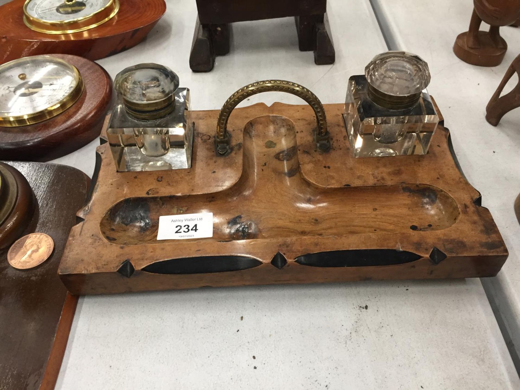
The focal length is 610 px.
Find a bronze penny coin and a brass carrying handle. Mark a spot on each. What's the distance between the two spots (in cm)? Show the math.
Bronze penny coin: at (30, 250), depth ≈ 42.5 cm
Brass carrying handle: at (270, 87), depth ≈ 40.2 cm
Difference in the image plane ≈ 19.9 cm
Depth difference = 42.5 - 40.2 = 2.3 cm
Distance = √(difference in the image plane² + depth difference²) = √(19.9² + 2.3²) = 20.0 cm
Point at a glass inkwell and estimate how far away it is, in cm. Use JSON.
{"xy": [150, 120], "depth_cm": 42.1}
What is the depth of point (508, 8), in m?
0.504
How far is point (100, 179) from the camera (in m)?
0.428
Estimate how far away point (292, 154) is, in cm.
45.4
